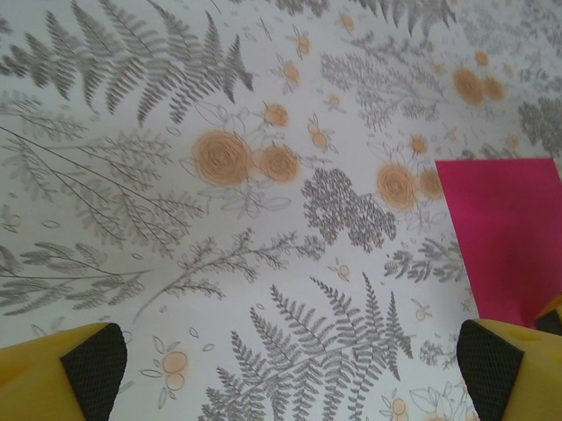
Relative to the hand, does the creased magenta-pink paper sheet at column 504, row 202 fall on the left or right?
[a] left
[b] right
[b] right
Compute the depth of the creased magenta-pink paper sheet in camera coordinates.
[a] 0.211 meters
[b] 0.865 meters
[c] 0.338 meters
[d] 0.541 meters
[c] 0.338 meters
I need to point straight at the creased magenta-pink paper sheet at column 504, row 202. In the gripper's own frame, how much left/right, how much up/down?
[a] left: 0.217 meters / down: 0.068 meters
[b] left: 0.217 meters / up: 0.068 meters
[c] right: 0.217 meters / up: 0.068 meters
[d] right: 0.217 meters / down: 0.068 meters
[d] right: 0.217 meters / down: 0.068 meters
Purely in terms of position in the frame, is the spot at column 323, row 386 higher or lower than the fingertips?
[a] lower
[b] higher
[a] lower
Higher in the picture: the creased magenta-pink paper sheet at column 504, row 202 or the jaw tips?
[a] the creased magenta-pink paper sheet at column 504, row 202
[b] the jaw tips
[a] the creased magenta-pink paper sheet at column 504, row 202
